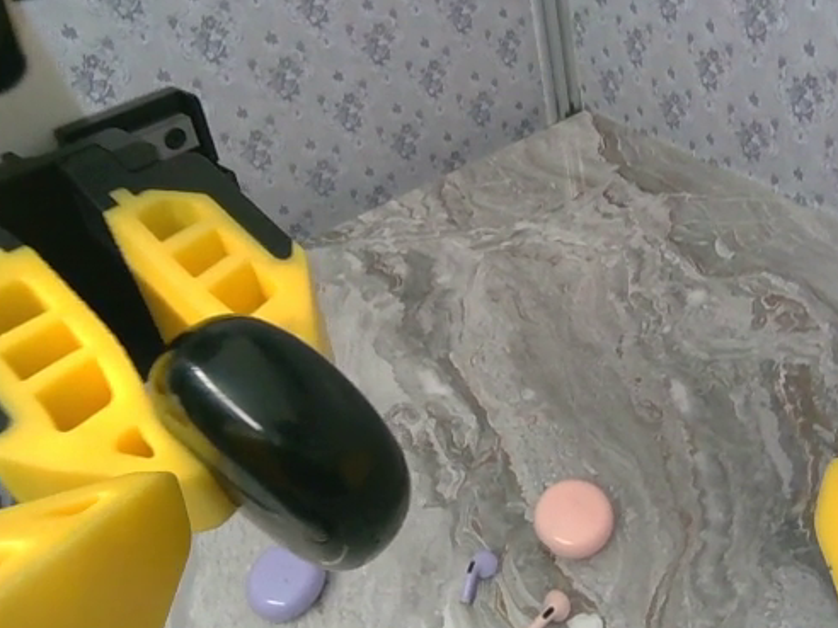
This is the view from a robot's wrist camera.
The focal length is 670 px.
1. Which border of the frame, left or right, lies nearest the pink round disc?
right
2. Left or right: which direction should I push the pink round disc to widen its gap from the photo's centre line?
right
